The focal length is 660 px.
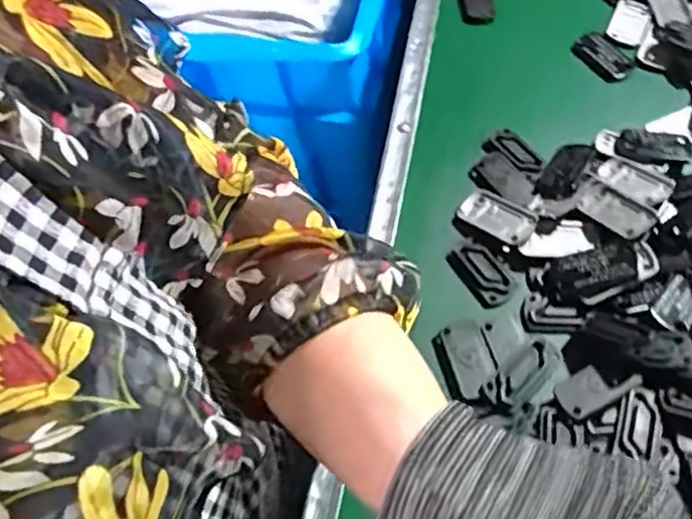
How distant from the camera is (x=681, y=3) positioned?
0.500 meters

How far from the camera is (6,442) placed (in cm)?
20.2

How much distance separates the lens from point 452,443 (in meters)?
0.208

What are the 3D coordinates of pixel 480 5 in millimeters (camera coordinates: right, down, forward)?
(110, -205, 524)

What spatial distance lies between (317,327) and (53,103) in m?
0.113

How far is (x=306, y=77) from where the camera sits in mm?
567

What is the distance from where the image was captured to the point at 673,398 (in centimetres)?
32.7

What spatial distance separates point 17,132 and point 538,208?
11.38 inches

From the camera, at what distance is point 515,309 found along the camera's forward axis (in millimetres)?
382

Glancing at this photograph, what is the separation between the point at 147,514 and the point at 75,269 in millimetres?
80

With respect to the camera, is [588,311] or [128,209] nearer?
[128,209]

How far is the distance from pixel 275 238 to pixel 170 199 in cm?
4.4

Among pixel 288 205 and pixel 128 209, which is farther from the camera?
pixel 288 205

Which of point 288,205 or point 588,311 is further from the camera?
point 588,311

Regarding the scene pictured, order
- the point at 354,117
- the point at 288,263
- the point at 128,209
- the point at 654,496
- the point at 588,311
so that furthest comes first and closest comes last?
the point at 354,117 → the point at 588,311 → the point at 288,263 → the point at 128,209 → the point at 654,496

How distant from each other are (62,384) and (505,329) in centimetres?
24.0

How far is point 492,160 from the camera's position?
440 mm

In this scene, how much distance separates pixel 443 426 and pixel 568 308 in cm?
18.9

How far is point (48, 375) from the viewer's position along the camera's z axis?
0.204m

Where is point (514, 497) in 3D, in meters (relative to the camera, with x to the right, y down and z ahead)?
(0.052, 0.074, 0.195)

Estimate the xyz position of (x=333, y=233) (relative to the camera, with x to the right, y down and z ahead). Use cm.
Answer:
(-0.4, -1.1, 29.2)

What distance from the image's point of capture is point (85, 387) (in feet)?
0.689

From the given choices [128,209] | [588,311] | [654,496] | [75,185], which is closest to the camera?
[654,496]
